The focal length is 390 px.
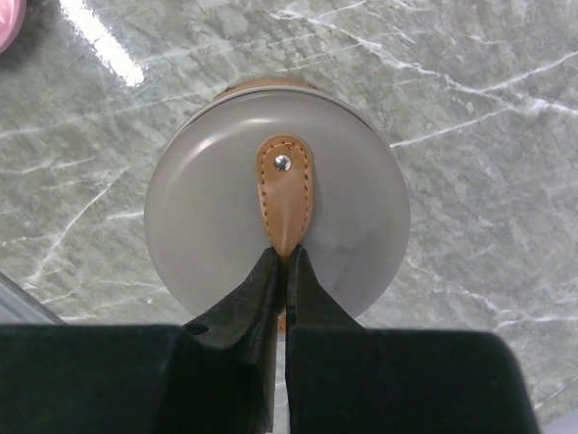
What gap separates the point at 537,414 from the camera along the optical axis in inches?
17.55

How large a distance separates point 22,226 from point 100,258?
2.49 inches

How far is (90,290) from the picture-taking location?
33.9cm

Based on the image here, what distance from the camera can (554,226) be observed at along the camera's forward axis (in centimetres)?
34.2

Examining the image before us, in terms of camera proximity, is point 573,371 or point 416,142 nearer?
point 416,142

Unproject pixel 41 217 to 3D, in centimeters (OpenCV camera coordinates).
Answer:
(-19.6, 0.1, 30.9)

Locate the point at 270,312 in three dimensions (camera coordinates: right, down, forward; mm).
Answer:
(-4, 21, 86)

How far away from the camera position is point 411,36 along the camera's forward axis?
0.270m

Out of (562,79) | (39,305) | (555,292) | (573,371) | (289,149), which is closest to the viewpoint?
(289,149)

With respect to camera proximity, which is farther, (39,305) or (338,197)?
(39,305)

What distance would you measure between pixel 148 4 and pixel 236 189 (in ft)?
0.617

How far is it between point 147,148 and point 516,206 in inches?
12.29

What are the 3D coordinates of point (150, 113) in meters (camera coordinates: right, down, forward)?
(-0.101, -0.076, 0.281)

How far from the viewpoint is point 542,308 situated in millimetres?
380

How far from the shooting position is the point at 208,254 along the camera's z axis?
149 millimetres

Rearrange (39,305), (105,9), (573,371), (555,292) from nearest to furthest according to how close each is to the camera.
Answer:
1. (105,9)
2. (39,305)
3. (555,292)
4. (573,371)

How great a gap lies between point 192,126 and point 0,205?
0.252 meters

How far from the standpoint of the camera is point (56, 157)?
0.951ft

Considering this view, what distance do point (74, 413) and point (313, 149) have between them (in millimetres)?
113

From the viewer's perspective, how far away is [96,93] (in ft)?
0.897

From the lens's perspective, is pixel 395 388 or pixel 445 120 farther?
pixel 445 120

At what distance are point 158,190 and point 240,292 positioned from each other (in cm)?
6.4

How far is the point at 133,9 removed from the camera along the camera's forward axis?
0.830 ft
